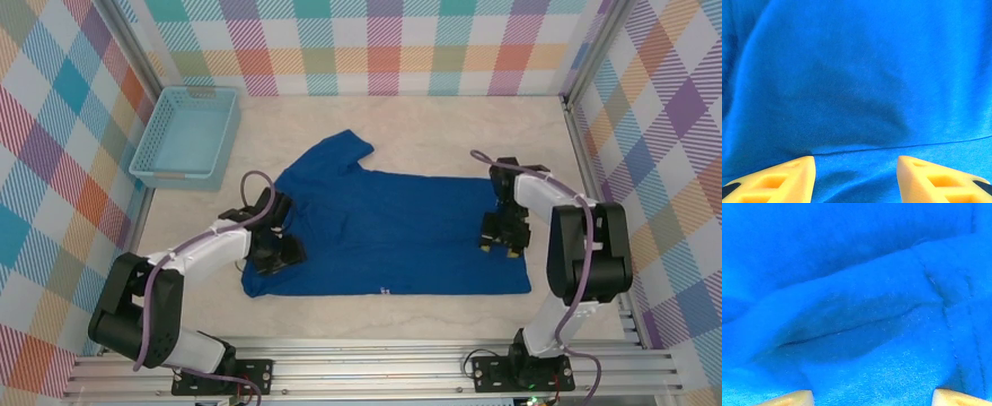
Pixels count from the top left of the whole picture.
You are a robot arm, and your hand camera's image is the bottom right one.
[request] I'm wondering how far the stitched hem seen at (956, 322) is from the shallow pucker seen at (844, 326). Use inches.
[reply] 1.4 in
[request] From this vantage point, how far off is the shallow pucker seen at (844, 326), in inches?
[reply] 3.4 in
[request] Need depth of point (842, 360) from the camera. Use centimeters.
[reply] 8.9 cm
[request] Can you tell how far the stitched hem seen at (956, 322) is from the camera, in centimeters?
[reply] 8.4 cm
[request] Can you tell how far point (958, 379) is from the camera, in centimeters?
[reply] 9.5 cm
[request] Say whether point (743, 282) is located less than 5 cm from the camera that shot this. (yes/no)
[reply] no
